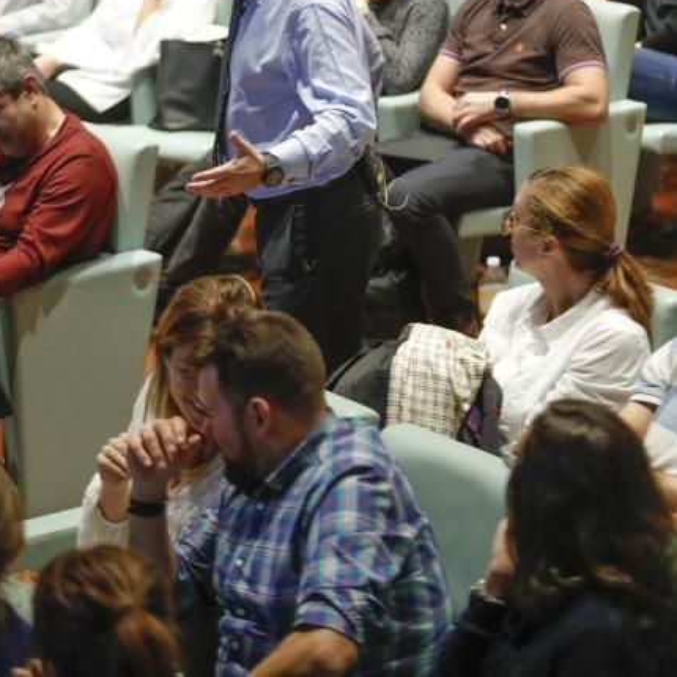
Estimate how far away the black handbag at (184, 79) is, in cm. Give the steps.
Opposite edges: (189, 41), (189, 131)
Actual span ≈ 21.0 cm
Span in pixels = 131 - 41 = 90 px
Focal length ≈ 3400 px
Depth = focal length · actual span / span in pixels = 3400 · 21.0 / 90 = 793.3 cm
